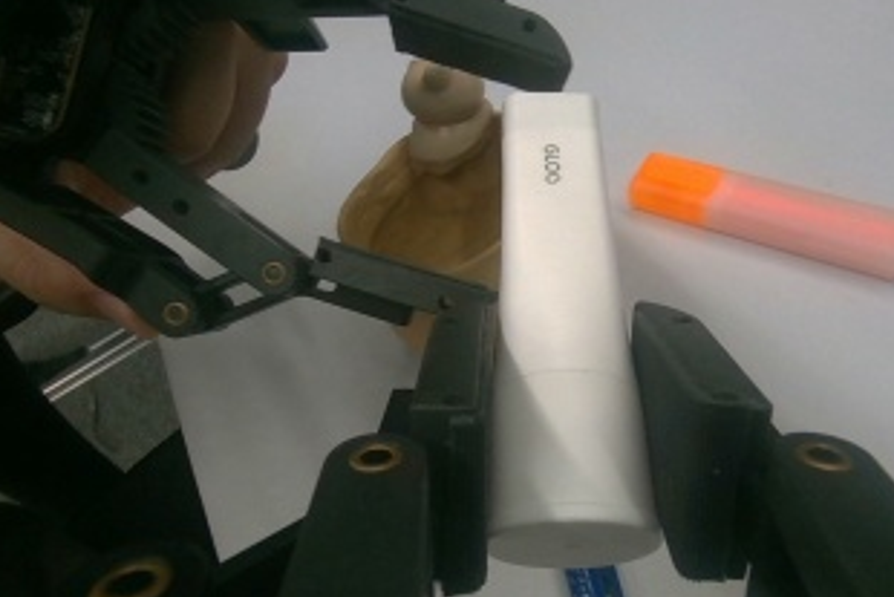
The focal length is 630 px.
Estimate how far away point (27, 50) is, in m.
0.12
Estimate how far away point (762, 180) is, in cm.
25.7
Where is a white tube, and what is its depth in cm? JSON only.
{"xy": [572, 503], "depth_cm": 7.1}
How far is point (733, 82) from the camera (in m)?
0.32
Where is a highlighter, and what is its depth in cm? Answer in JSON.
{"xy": [860, 235], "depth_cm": 23.1}
